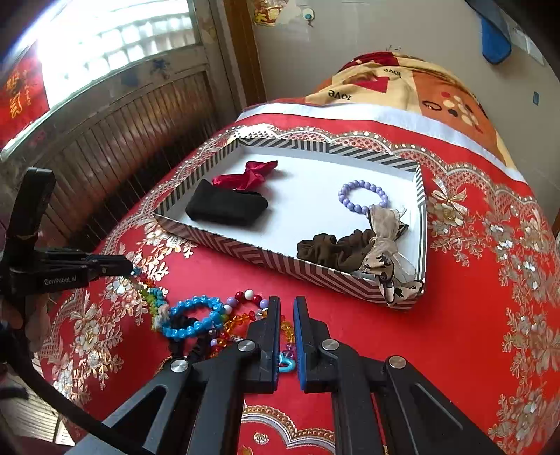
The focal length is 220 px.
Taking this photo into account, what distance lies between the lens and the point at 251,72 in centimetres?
59.0

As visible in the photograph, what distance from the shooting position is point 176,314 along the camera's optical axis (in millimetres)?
187

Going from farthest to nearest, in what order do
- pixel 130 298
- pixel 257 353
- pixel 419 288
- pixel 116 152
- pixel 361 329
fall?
pixel 116 152 > pixel 130 298 > pixel 361 329 > pixel 419 288 > pixel 257 353

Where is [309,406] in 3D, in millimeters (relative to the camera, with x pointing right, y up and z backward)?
(21, -122, -133)

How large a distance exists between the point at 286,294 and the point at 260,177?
0.168 meters

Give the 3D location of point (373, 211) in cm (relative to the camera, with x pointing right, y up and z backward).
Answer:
(9.8, 3.9, -21.4)

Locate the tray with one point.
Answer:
[280,250]

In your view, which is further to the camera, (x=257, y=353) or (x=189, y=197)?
(x=189, y=197)

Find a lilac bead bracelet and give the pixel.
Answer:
[362,195]

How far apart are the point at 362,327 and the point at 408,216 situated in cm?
15.8

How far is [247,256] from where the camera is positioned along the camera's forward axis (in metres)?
0.216

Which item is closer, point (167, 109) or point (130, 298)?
point (130, 298)

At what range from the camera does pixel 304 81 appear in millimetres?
595

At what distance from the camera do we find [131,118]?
358mm

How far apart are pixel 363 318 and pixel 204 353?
138mm

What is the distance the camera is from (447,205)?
0.245 m

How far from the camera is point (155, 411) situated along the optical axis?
45 mm

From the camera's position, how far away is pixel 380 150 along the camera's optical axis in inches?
12.03

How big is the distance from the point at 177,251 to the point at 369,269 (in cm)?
22.6

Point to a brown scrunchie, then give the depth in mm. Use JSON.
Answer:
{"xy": [333, 250], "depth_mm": 194}
